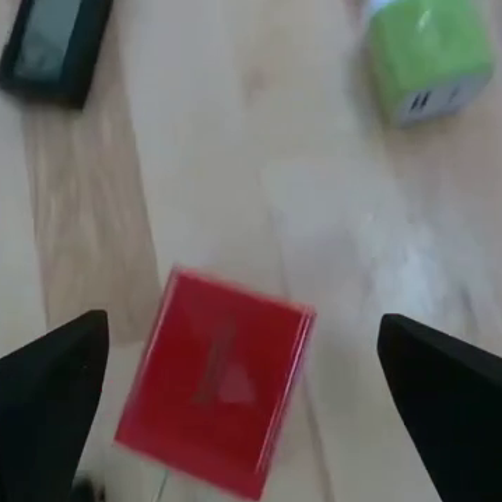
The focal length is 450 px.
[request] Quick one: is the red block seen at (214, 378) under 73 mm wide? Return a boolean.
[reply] True
